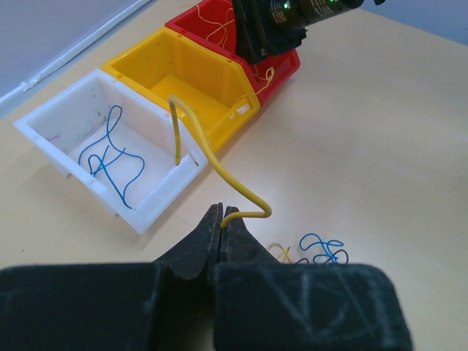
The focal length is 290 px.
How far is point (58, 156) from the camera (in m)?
0.284
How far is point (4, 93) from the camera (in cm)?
42.9
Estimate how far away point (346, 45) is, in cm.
53.8
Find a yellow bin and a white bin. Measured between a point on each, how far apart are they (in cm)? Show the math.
Yellow bin: pixel (166, 65), depth: about 44.0 cm
White bin: pixel (69, 122), depth: about 34.6 cm
Gap in the image plane: about 14.3 cm
Depth gap = 44.0 - 34.6 = 9.4 cm
Total distance = sqrt(gap in the image plane^2 + depth gap^2) = sqrt(14.3^2 + 9.4^2) = 17.1 cm
